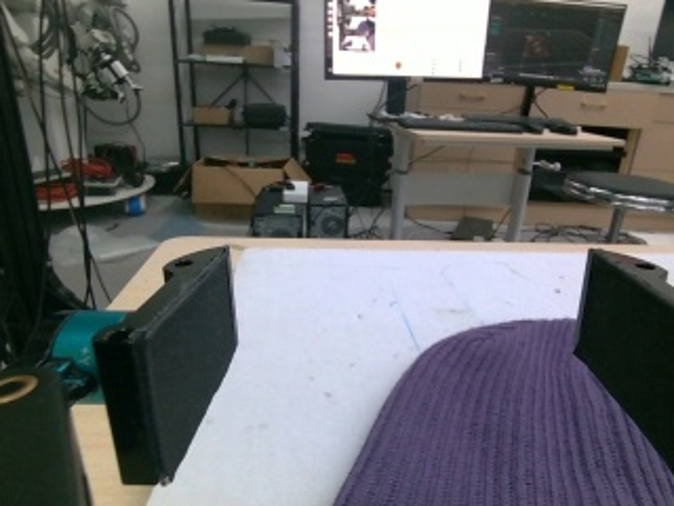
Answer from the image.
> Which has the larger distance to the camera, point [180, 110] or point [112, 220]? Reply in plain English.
Comparing point [180, 110] with point [112, 220], the object at greater depth is point [180, 110].
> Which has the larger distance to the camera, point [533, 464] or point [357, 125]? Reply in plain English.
Comparing point [533, 464] with point [357, 125], the object at greater depth is point [357, 125].
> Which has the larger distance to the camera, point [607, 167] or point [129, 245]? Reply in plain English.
Comparing point [607, 167] with point [129, 245], the object at greater depth is point [607, 167].
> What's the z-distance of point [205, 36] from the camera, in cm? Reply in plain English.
The distance between the lens and point [205, 36] is 284cm.
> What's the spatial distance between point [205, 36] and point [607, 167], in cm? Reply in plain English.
The real-world distance between point [205, 36] and point [607, 167] is approximately 255cm.
